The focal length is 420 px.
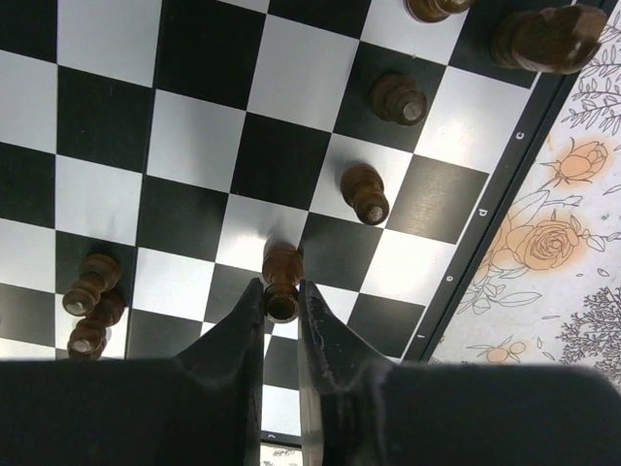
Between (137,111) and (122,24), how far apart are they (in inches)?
1.07

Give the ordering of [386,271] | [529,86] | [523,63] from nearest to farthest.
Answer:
[523,63] → [529,86] → [386,271]

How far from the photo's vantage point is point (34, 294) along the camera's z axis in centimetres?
17.3

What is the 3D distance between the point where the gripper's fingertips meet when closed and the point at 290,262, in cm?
1.6

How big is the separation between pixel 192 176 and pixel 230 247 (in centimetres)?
3.3

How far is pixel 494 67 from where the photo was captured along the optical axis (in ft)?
0.48

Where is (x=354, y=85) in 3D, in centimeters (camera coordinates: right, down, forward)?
(1.5, -5.0, 14.6)

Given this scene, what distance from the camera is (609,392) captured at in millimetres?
34

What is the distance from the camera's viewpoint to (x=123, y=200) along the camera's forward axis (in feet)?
0.52

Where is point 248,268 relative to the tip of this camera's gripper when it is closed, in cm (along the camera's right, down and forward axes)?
(-1.6, -0.5, 2.5)

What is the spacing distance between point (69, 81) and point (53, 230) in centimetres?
5.9

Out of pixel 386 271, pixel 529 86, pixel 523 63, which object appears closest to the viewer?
pixel 523 63

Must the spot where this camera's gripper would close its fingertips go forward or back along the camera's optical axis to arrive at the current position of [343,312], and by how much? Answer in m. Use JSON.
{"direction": "forward", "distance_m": 0.038}

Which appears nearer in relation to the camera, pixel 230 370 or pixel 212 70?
pixel 230 370

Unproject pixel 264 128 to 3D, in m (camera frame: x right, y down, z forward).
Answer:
(-0.017, -0.037, 0.149)

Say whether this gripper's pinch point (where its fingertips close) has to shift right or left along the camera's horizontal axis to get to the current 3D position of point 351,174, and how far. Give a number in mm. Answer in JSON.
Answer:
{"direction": "right", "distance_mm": 24}

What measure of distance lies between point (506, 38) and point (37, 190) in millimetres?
172

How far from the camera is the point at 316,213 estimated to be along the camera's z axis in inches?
6.50

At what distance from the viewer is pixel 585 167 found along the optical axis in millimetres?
183

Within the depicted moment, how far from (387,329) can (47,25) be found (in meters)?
0.17

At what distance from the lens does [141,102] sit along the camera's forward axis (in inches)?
5.59

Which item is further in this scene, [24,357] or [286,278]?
[24,357]

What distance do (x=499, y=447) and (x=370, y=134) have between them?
0.436 feet

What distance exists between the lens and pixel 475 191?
166 mm

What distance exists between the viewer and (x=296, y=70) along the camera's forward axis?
142 mm

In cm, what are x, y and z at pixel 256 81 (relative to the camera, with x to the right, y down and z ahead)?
(-1.9, -5.2, 14.2)

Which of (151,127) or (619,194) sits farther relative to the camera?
(619,194)
